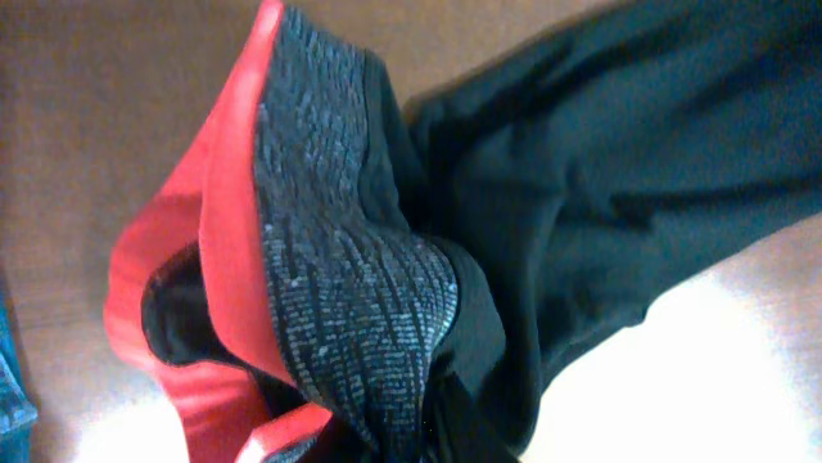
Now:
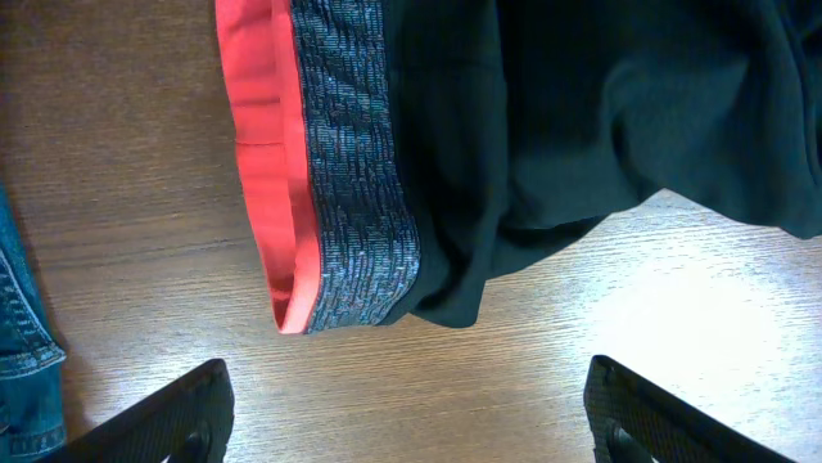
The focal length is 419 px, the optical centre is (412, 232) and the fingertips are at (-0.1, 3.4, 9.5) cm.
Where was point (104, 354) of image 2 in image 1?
[75, 409]
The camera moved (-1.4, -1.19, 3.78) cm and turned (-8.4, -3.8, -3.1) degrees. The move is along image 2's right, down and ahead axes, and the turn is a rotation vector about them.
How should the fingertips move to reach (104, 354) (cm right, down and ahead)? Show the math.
Same point in image 1: (75, 409)
Lens distortion: small
Without the rotation = (75, 409) rotated by (8.4, 3.8, 3.1) degrees = (125, 318)
Shift in y = 318 - 354 = -36 px
Pixels from centre = 318 - 232 = 86 px
Depth = (focal length * move down - pixels from centre * move ahead) / shift = (419 * (-1.19) - 86 * 3.78) / (-36) = (-498.61 - 325.08) / (-36) = -823.69 / (-36) = 22.9 cm
Right of the camera: about -17.1 cm
Down from the camera: about 6.7 cm
From the fingertips = (right, down, depth) - fingertips = (-17.1, 6.7, 22.9) - (-0.1, 3.4, 9.5) = (-17.0, 3.3, 13.4) cm
Between the fingers? no
